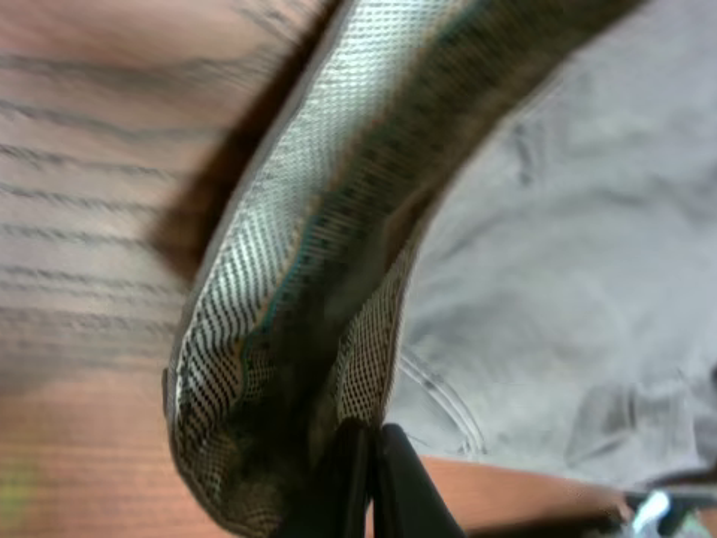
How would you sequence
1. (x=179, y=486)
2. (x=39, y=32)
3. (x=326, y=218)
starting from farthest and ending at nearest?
(x=179, y=486) → (x=326, y=218) → (x=39, y=32)

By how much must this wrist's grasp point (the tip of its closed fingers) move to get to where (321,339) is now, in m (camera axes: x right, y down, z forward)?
(-0.012, -0.015, 0.038)

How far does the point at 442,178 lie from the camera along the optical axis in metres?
0.13

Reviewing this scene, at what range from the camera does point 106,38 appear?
8.1 cm

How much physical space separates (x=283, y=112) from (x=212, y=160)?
0.02 meters

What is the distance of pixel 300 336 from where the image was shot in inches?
5.15

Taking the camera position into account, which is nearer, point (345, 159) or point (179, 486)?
point (345, 159)

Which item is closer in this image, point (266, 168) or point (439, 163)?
point (266, 168)

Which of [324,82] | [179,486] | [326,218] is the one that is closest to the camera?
[324,82]

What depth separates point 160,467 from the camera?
15.9cm

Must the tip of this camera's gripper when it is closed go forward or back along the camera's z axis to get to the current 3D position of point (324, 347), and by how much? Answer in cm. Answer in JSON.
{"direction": "forward", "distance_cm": 3.9}

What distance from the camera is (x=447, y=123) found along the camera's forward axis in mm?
120

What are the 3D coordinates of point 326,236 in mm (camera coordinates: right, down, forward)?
(-8, -8, 121)

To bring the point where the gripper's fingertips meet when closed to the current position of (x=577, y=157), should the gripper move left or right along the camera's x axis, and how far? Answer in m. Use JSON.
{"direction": "right", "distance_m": 0.067}

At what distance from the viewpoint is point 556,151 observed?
0.14 metres

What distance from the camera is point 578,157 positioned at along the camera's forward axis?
0.492ft

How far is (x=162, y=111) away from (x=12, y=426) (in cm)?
9.2

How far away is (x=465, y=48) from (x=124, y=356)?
112 mm

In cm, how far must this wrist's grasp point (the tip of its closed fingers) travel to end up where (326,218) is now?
5.3

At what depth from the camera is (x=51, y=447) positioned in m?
0.13

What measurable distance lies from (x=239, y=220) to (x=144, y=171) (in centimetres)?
2.1

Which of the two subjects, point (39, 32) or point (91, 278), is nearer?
point (39, 32)

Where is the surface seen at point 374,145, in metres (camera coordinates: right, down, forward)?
(0.004, -0.029, 0.114)

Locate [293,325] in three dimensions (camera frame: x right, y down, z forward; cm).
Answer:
(-1.7, 1.5, 12.8)

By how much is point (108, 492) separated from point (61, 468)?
2.2cm

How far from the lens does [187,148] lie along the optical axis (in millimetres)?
98
